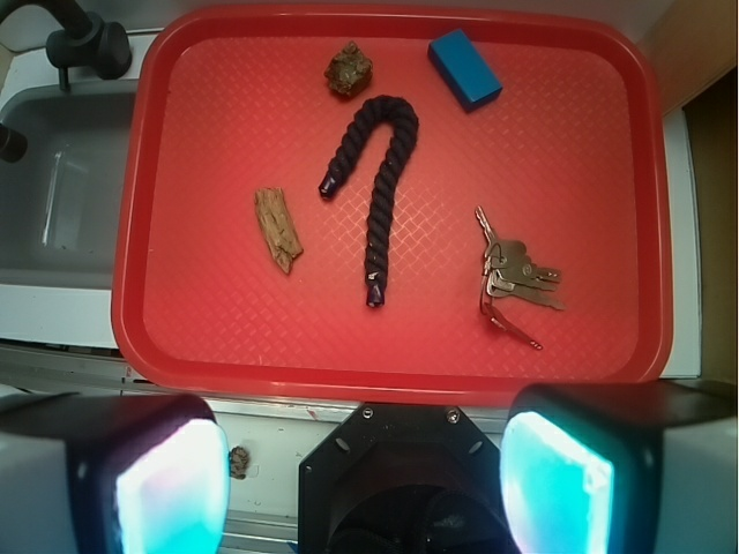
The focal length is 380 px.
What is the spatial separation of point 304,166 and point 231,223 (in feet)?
0.229

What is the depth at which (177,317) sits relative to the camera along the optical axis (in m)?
0.281

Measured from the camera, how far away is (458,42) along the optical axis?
0.282 metres

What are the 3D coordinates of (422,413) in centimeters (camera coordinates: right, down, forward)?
(4.8, 9.0, 25.9)

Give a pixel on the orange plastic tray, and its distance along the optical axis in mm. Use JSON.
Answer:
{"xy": [162, 346], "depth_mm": 279}

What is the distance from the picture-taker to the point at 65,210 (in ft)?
1.006

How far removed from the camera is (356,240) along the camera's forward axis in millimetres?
282

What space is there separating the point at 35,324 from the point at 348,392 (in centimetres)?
26.0

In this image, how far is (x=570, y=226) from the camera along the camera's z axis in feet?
0.921

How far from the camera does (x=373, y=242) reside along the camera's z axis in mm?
269

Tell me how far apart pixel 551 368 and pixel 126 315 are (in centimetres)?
31.3

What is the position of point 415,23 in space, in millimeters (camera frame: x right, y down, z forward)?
(50, -203, 288)

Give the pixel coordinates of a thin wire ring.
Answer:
[485,269]

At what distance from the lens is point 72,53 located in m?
0.282

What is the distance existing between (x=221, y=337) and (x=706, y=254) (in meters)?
0.382

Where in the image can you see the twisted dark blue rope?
[388,177]

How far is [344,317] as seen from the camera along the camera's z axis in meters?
0.278
